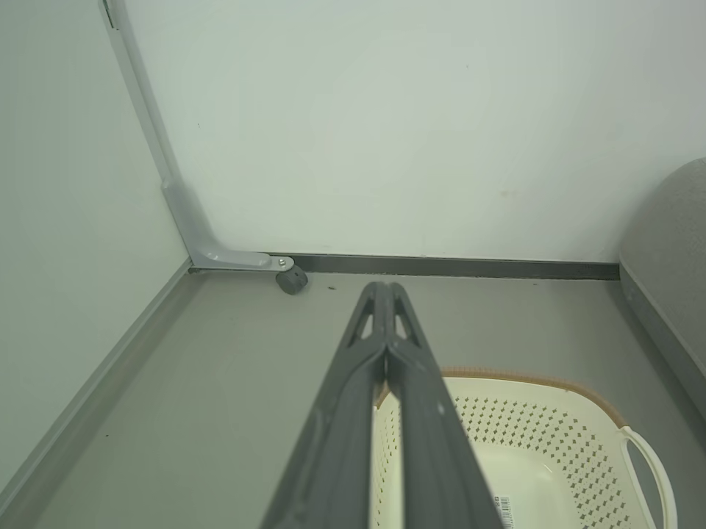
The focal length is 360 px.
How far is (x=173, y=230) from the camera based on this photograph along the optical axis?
0.71m

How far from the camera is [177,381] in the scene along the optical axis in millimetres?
605

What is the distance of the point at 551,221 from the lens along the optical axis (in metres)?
0.69

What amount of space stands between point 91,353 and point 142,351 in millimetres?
104

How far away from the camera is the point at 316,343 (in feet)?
2.17

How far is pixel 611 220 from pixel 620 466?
0.50m

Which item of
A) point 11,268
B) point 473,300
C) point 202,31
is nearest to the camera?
point 11,268

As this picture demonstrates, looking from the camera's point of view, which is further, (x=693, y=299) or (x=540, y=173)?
(x=540, y=173)

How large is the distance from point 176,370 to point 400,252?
1.578 feet

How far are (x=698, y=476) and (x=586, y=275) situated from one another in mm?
431

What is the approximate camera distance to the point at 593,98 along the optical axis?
549 millimetres

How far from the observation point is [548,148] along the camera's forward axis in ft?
1.99

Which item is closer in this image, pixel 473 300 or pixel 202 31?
pixel 202 31

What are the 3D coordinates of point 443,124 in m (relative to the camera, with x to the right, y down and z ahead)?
(0.155, -0.239, 0.606)

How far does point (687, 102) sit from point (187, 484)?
3.122ft

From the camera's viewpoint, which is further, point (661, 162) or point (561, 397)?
point (661, 162)

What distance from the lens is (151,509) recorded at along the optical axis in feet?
1.48

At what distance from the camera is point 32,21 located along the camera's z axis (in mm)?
425

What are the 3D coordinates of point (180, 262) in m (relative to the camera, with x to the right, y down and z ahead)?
(-0.341, -0.004, 0.737)

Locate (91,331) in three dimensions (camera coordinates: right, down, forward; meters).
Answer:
(-0.374, 0.097, 0.527)

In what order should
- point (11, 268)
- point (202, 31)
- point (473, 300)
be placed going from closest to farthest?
point (11, 268), point (202, 31), point (473, 300)

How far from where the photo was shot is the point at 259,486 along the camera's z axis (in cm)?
46.7

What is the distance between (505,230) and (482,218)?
5.9 cm
